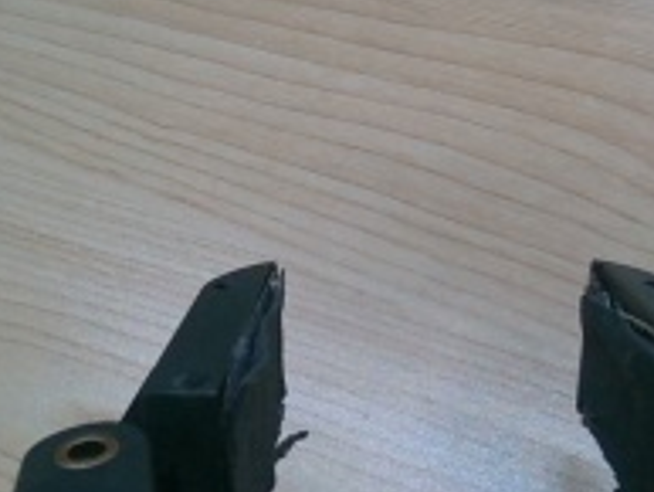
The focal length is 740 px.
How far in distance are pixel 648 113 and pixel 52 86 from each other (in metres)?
0.165

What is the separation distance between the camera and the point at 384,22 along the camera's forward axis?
20.8 centimetres

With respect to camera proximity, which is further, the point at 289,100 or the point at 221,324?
the point at 289,100

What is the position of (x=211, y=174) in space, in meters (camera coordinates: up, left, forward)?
(0.018, 0.028, 0.186)

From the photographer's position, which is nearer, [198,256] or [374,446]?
[374,446]

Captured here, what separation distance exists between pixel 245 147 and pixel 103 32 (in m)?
0.077

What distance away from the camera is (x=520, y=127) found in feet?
0.573

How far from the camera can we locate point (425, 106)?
0.185 m

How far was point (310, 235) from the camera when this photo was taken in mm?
168

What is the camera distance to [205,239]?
6.86 inches

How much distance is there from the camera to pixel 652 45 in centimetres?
18.1

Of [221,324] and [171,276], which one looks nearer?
[221,324]

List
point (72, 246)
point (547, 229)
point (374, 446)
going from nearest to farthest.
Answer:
1. point (374, 446)
2. point (547, 229)
3. point (72, 246)

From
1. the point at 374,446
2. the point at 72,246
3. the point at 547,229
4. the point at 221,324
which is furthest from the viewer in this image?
the point at 72,246

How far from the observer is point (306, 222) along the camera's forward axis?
6.73 inches

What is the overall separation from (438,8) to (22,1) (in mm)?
141

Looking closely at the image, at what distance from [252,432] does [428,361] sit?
7.0 centimetres

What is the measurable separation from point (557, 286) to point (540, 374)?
2.0 cm

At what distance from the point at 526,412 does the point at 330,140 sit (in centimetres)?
8.5

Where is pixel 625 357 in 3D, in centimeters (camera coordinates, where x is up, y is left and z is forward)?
(-1.3, -3.6, 8.6)

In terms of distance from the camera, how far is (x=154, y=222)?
0.595ft

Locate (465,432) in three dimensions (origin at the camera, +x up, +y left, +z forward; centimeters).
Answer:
(-3.4, -2.6, 13.3)

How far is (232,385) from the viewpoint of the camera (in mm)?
75
